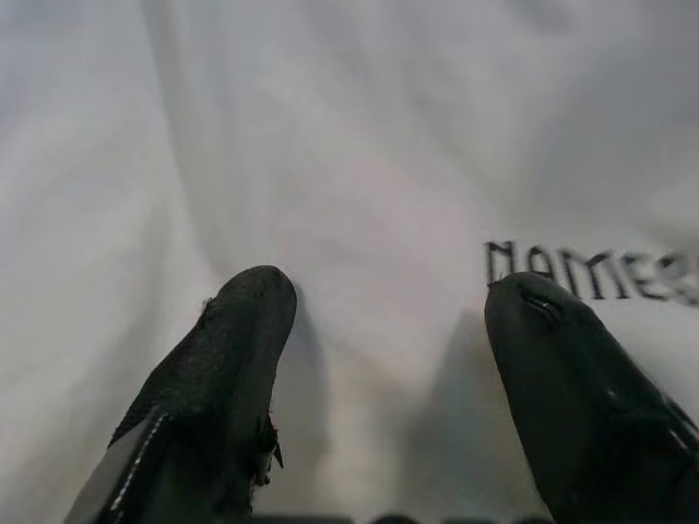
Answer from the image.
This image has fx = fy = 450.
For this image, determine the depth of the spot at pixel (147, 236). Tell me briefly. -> Roughly 5.2 inches.
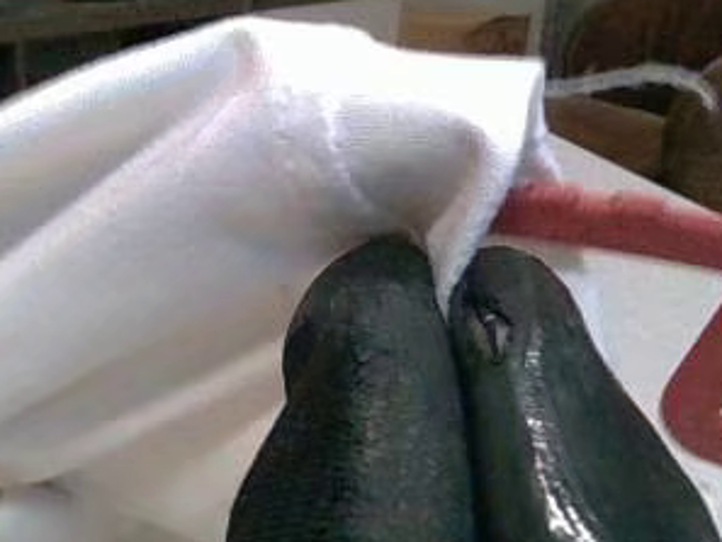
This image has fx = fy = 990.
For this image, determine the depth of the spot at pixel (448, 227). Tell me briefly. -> Roughly 3.4 inches.
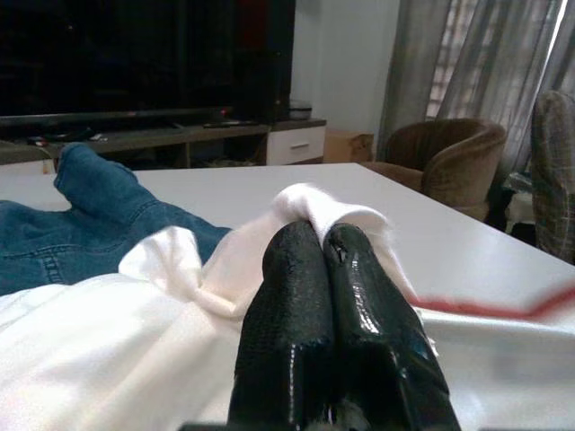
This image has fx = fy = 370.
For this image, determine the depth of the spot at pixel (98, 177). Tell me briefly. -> Roughly 14.8 inches.
